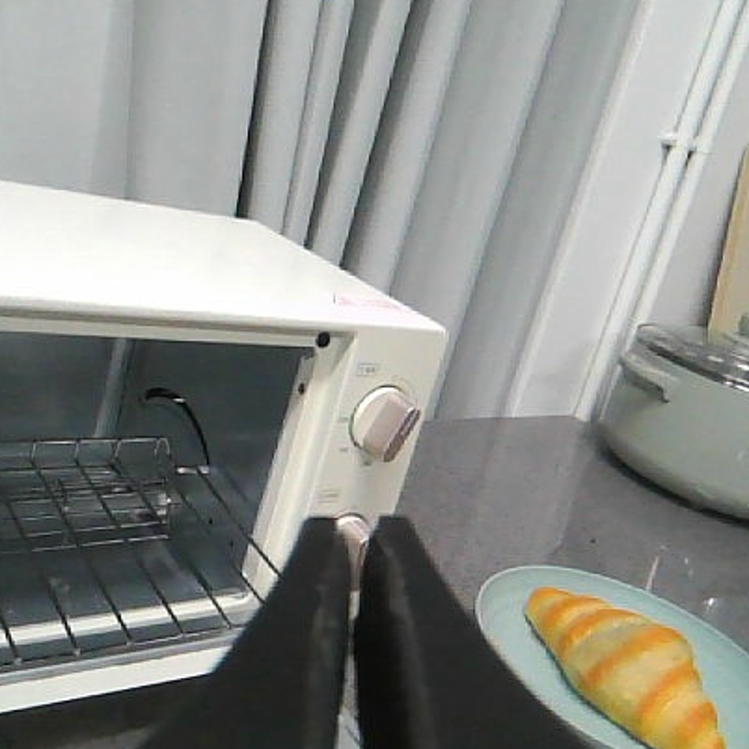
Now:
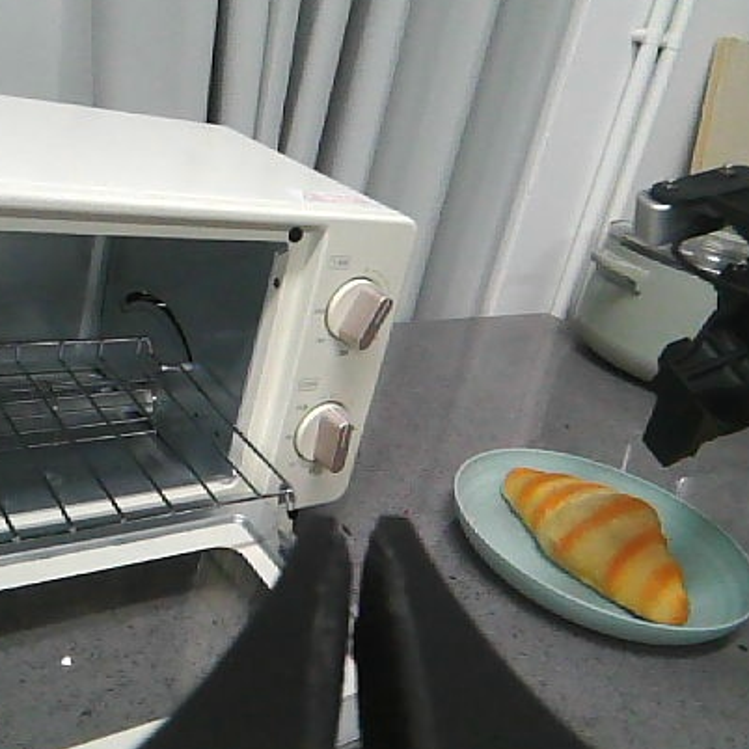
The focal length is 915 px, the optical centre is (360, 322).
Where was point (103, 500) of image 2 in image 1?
[108, 613]
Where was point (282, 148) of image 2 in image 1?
[309, 241]
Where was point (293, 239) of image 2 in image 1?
[321, 344]
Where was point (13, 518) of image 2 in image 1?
[14, 632]
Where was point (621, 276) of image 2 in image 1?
[648, 382]
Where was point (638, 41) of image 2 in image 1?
[667, 145]
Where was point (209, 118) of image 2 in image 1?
[239, 210]
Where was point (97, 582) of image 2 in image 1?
[97, 702]
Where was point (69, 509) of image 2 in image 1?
[73, 623]
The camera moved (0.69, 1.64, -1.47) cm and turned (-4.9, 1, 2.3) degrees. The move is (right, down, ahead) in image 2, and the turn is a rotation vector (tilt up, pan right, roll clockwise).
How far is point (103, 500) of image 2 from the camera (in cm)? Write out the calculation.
Same point in image 1: (108, 613)
Lens distortion: small
With the camera's turn undone = (108, 613) rotated by (4.9, -1, -2.3) degrees = (107, 540)
Disparity in y = 540 − 500 = 40 px
Pixels from centre = 540 − 322 = 218 px
Depth = (focal length × move down − pixels from centre × move ahead) ÷ disparity = (915 × 1.64 − 218 × (-1.47)) ÷ 40 = (1500.6 − (-320.46)) ÷ 40 = 1821.06 ÷ 40 = 45.5 cm
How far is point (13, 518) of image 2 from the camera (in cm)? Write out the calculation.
Same point in image 1: (14, 632)
Lens distortion: small
With the camera's turn undone = (14, 632) rotated by (4.9, -1, -2.3) degrees = (16, 562)
Disparity in y = 562 − 518 = 44 px
Pixels from centre = 562 − 322 = 240 px
Depth = (focal length × move down − pixels from centre × move ahead) ÷ disparity = (915 × 1.64 − 240 × (-1.47)) ÷ 44 = (1500.6 − (-352.8)) ÷ 44 = 1853.4 ÷ 44 = 42.1 cm
